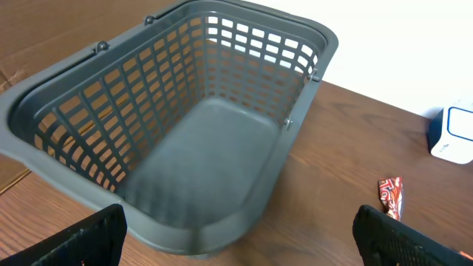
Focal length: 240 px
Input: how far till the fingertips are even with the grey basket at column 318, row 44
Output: Looks like 0.382 m.
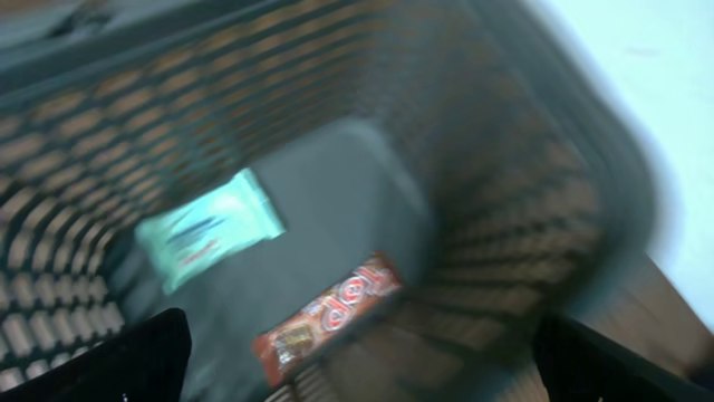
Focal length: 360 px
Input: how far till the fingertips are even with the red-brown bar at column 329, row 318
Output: Looks like 0.227 m.
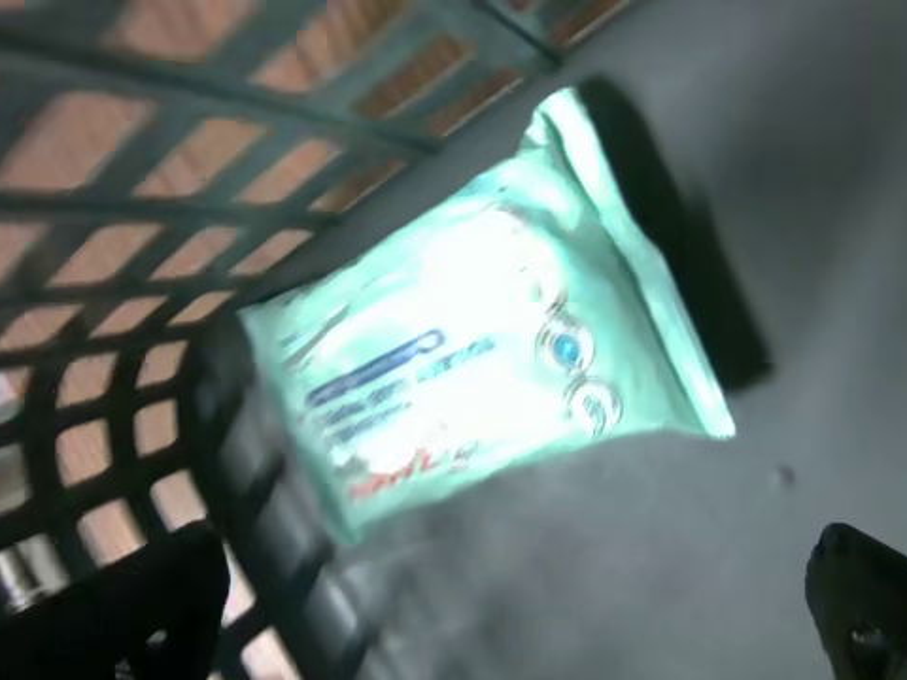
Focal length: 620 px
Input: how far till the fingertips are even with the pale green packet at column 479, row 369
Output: Looks like 0.062 m.
